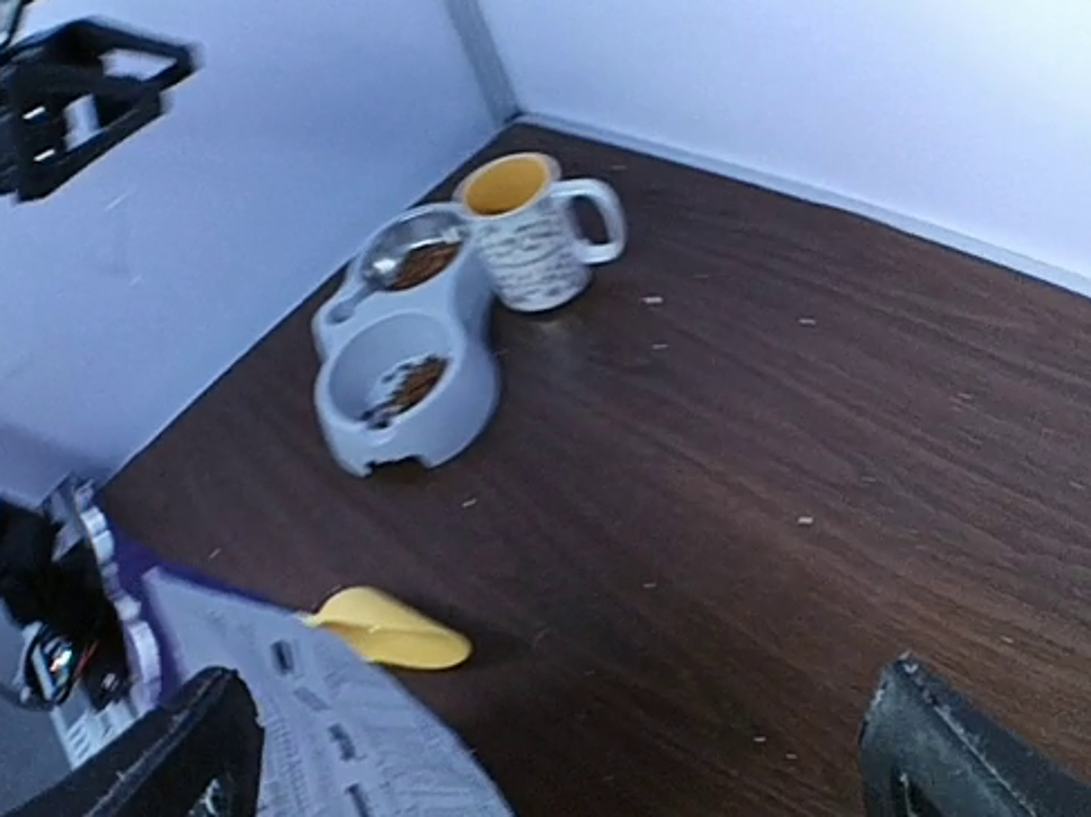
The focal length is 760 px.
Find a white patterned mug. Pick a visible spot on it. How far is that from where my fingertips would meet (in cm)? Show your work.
Where the fingertips would meet: pixel (559, 717), depth ~ 9.2 cm
White patterned mug: pixel (518, 213), depth ~ 61.5 cm
Ahead = object depth - fingertip depth = 61.5 - 9.2 = 52.3 cm
Right of the fingertips ~ -2.4 cm
Down from the fingertips ~ -13.3 cm
Total distance = sqrt(ahead**2 + right**2 + down**2) = sqrt(52.3**2 + (-2.4)**2 + (-13.3)**2) = 54.0 cm
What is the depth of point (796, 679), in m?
0.406
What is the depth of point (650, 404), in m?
0.587
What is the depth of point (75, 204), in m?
0.664
